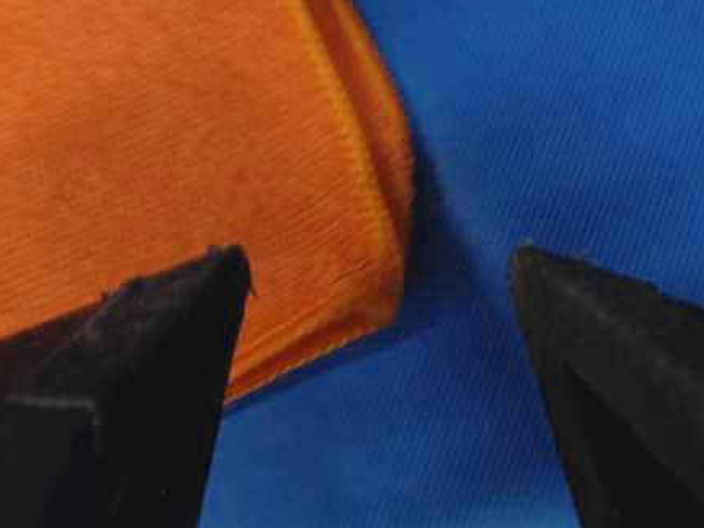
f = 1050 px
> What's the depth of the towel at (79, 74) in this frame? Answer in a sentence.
Seen from the camera, the towel at (79, 74) lies at a depth of 0.223 m.
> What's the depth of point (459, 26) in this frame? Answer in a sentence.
Seen from the camera, point (459, 26) lies at a depth of 0.220 m.
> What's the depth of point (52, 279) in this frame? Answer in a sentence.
Seen from the camera, point (52, 279) lies at a depth of 0.212 m.
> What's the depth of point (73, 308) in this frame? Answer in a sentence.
Seen from the camera, point (73, 308) lies at a depth of 0.211 m.
